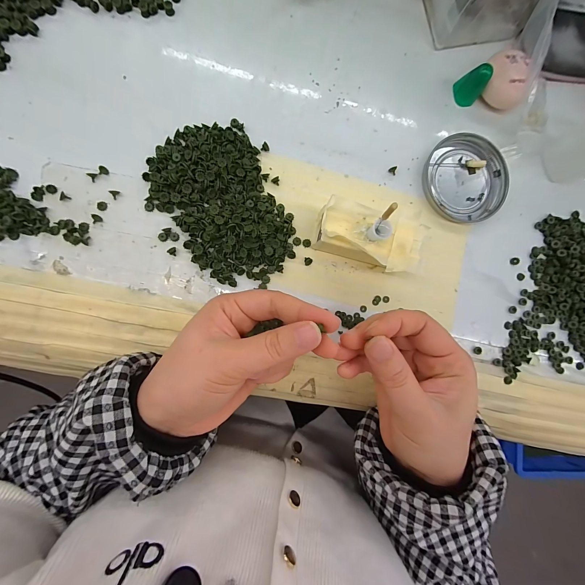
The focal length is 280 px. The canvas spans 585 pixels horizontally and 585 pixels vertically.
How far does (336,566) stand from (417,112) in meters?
0.364

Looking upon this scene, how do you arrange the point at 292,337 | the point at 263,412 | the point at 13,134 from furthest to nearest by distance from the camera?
the point at 263,412, the point at 13,134, the point at 292,337

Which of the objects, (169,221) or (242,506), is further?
(169,221)

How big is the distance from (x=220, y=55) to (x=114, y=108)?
0.324ft

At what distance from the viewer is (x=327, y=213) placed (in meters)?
0.209

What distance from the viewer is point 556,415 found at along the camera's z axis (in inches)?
10.17

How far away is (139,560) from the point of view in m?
0.145

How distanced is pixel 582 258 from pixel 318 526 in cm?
32.4

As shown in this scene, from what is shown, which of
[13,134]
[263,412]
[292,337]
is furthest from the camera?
[263,412]

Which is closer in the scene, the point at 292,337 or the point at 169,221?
the point at 292,337

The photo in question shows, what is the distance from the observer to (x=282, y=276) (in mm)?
235

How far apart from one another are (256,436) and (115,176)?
0.881 ft

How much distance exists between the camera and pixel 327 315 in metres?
0.164

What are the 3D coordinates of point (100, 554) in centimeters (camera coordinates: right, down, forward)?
(-10.3, 14.1, 15.0)

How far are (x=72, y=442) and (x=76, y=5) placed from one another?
1.056 ft

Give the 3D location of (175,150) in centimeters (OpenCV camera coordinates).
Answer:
(-9.2, -11.2, 22.0)

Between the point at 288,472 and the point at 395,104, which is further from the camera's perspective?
the point at 395,104

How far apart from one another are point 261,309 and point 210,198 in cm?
10.8

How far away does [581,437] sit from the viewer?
0.859ft

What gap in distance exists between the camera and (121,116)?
224 mm

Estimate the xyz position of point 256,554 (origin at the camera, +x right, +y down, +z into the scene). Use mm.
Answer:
(-23, 163, 173)

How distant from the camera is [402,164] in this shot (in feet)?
0.830

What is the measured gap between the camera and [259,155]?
0.771 feet
